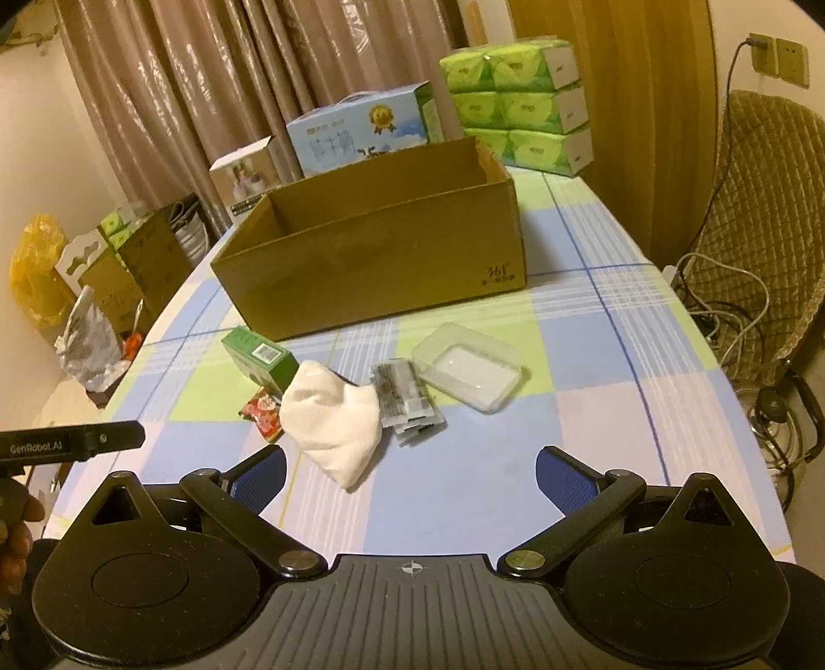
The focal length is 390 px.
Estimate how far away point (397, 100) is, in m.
0.56
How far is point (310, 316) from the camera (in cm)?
43.9
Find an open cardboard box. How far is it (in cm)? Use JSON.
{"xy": [372, 248], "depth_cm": 37.6}
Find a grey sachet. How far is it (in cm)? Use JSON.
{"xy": [405, 400], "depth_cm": 31.6}
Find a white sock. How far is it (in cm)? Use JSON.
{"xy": [335, 418], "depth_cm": 30.9}
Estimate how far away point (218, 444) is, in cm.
36.4
